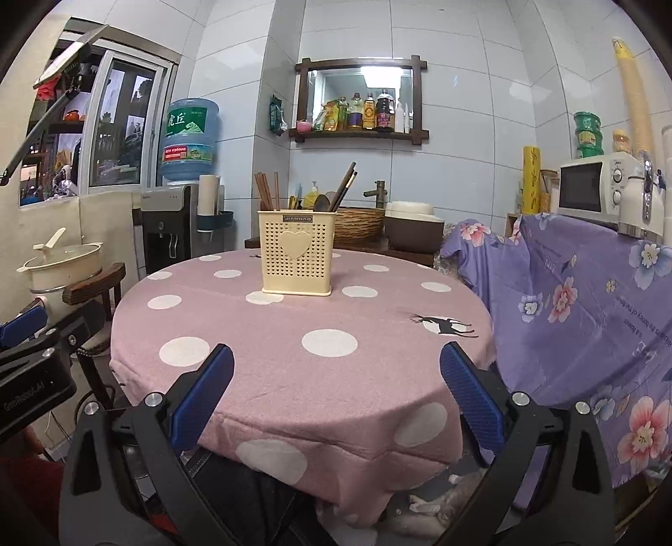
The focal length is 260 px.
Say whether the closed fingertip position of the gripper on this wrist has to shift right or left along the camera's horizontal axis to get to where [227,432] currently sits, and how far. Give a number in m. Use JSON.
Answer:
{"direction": "left", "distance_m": 0.101}

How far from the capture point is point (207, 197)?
90.9cm

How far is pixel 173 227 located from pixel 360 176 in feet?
3.221

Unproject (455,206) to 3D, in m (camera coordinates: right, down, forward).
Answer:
(0.646, -0.354, 1.275)

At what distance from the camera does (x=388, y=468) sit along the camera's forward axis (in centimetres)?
21.3

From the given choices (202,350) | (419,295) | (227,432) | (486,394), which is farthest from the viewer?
(419,295)

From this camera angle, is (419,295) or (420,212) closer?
(419,295)

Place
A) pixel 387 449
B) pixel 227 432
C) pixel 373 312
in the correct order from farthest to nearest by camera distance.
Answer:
1. pixel 373 312
2. pixel 387 449
3. pixel 227 432

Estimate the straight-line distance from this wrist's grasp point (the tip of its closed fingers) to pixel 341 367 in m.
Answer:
0.160

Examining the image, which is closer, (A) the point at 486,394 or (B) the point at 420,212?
(A) the point at 486,394

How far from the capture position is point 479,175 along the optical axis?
119.4 centimetres

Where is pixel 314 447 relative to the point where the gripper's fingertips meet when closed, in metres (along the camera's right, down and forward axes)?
(-0.021, 0.121, 0.062)

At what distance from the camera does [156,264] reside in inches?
39.44

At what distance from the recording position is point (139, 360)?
229mm

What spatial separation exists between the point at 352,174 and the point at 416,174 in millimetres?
945

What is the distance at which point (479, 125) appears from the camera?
1.114m

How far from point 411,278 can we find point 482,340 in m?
0.312

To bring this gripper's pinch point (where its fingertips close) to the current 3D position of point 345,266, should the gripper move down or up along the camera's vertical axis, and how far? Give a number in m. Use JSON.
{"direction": "up", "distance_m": 0.050}

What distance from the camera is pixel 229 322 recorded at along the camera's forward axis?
14.02 inches

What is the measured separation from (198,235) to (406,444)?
107.1 cm

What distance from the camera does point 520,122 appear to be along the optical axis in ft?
3.386

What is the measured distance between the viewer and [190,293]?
449 millimetres

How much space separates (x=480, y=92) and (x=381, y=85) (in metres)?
0.585

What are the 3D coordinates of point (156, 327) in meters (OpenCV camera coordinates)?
(-0.268, 0.084, 0.311)

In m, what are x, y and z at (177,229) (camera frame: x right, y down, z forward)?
(-0.655, -0.171, 0.905)

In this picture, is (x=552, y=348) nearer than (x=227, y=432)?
No

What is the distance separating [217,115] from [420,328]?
49.45 inches
